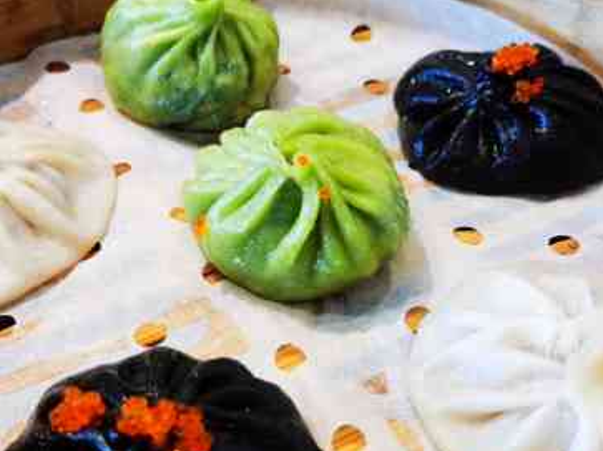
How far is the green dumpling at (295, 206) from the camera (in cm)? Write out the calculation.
Opposite edges: (182, 204), (408, 204)
True span ~ 4.8 cm
Span in pixels = 408 - 182 = 226 px
Focal length ~ 910 px
Depth = focal length * true span / span in pixels = 910 * 4.8 / 226 = 19.3 cm
